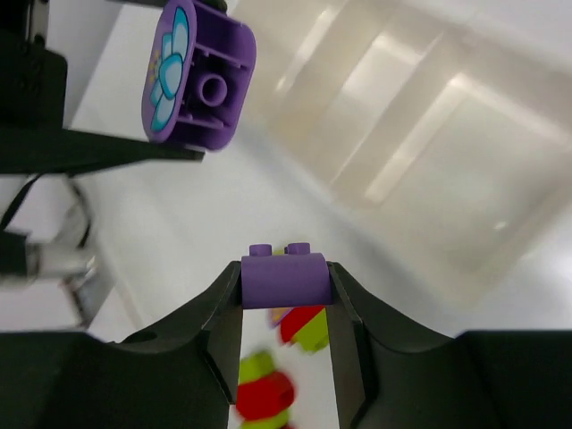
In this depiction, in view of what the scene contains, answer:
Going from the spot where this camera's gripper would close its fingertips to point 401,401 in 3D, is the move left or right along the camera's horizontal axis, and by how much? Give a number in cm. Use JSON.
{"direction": "right", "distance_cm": 2.1}

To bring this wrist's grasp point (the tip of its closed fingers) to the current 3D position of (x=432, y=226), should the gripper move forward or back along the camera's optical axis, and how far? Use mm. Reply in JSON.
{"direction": "forward", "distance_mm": 146}

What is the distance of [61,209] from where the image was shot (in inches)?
26.21

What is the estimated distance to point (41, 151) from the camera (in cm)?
13.3

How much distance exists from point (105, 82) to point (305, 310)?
1.832 ft

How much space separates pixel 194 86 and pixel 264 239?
25.6cm

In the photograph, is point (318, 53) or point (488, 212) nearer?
point (488, 212)

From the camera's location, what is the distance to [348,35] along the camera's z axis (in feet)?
1.127

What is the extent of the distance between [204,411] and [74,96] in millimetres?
867

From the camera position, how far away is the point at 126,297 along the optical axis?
0.535 meters

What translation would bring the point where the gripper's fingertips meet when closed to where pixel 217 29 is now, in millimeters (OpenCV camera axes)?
(-30, -104, 3)

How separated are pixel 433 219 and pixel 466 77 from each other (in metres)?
0.118

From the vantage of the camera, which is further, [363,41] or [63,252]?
[63,252]

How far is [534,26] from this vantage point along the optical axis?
10.31 inches

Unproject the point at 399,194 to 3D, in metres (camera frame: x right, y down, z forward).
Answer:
(0.095, -0.022, 0.311)

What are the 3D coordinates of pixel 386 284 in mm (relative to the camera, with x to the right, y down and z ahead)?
(84, 59, 315)

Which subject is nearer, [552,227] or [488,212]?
[552,227]

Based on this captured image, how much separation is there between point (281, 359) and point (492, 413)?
36.4 cm

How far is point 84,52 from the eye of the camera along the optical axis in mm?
695

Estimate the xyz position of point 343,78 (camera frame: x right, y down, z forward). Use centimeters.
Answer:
(5.1, -14.0, 34.8)

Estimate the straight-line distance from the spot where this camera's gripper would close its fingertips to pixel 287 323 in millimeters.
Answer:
203

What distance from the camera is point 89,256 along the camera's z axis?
0.586 metres

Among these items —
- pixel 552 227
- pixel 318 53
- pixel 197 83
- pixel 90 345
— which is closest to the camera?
pixel 90 345

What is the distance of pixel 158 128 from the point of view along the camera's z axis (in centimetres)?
15.8

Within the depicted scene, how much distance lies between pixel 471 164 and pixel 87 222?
1.949ft

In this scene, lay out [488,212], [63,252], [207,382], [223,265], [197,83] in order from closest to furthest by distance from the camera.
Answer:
1. [207,382]
2. [197,83]
3. [488,212]
4. [223,265]
5. [63,252]

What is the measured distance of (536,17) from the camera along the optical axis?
262 millimetres
